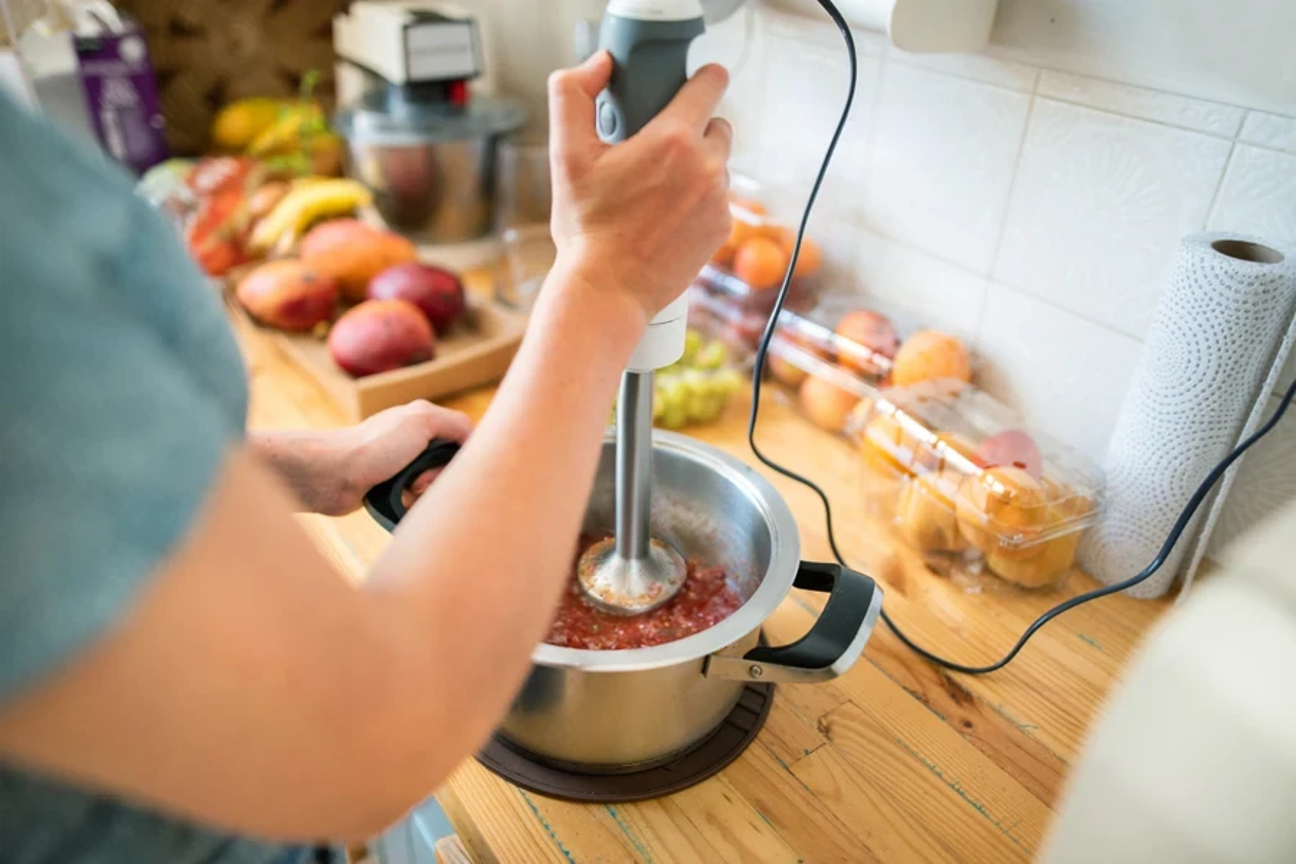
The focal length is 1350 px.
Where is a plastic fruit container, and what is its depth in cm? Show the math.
Position in the image: (975, 484)
Opposite edges: (857, 415), (1079, 545)
Size in pixels = √((1079 − 857)² + (545 − 415)²) = 257 px
True size ≈ 20.7 cm
Distance = focal length × true size ÷ size in pixels = 1350 × 20.7 ÷ 257 = 108.7 cm
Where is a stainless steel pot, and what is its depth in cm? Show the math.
Position in the image: (706, 661)
Opposite edges: (524, 748), (797, 532)
Size in pixels = √((797 − 524)² + (748 − 532)²) = 348 px
True size ≈ 23.1 cm
Distance = focal length × true size ÷ size in pixels = 1350 × 23.1 ÷ 348 = 89.6 cm
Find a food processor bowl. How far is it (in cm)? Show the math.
Position in the image: (429, 164)
Opposite edges: (339, 133), (494, 185)
Size in pixels = √((494 − 339)² + (185 − 133)²) = 163 px
True size ≈ 18.4 cm
Distance = focal length × true size ÷ size in pixels = 1350 × 18.4 ÷ 163 = 152.4 cm
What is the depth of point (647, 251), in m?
0.782
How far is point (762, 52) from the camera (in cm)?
132.5
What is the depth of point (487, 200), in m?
1.569
